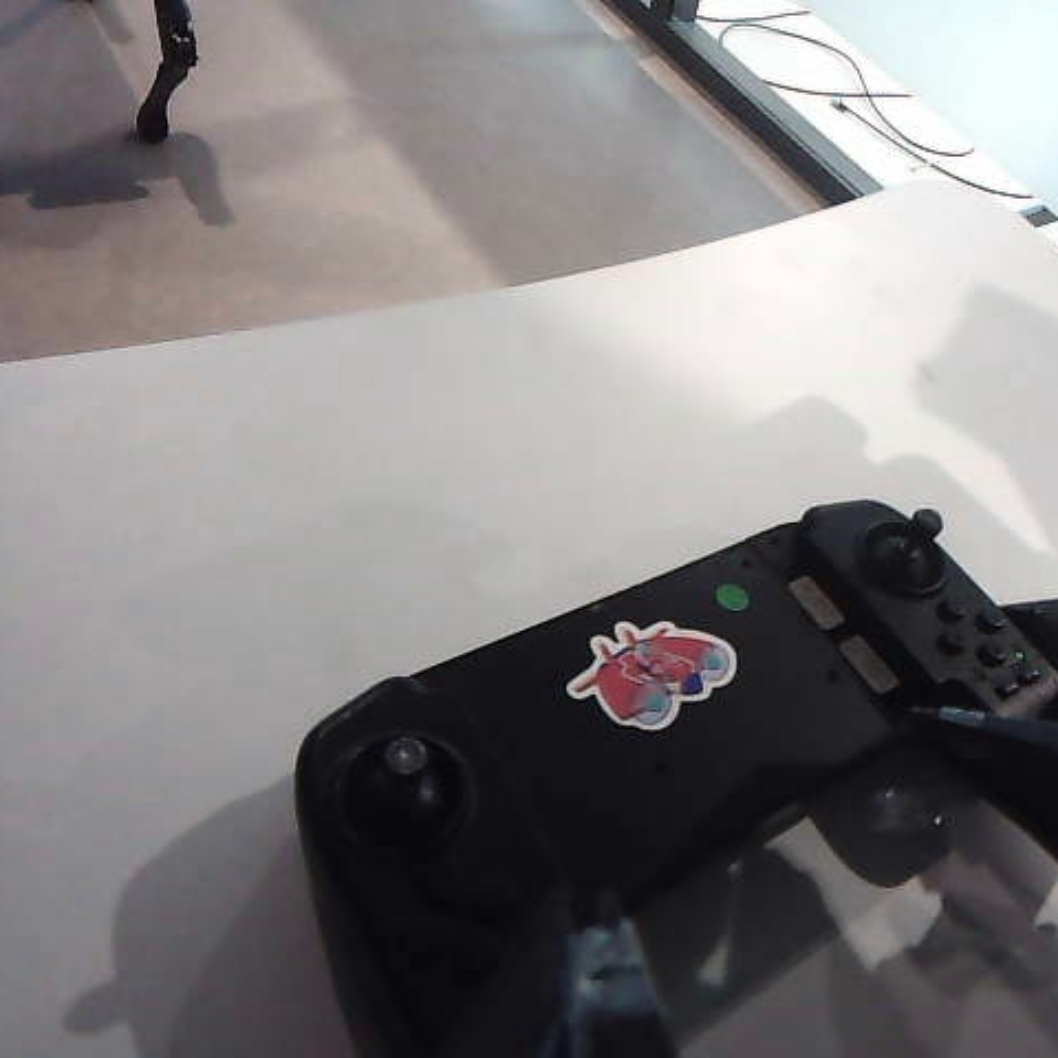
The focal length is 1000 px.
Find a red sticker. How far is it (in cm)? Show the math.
Pixel: (653, 671)
Endpoints: (590, 640), (705, 700)
Size in pixels = sqrt((705 - 590)^2 + (700 - 640)^2) = 130 px
Physical size: about 3.8 cm
Distance = focal length * physical size / size in pixels = 1000 * 3.8 / 130 = 29.2 cm
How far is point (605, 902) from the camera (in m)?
0.246
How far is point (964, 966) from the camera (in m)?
0.291
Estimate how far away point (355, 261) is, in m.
1.523
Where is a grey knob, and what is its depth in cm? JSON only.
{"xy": [404, 761], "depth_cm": 24.3}
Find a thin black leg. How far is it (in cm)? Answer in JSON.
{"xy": [168, 69], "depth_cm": 140.7}
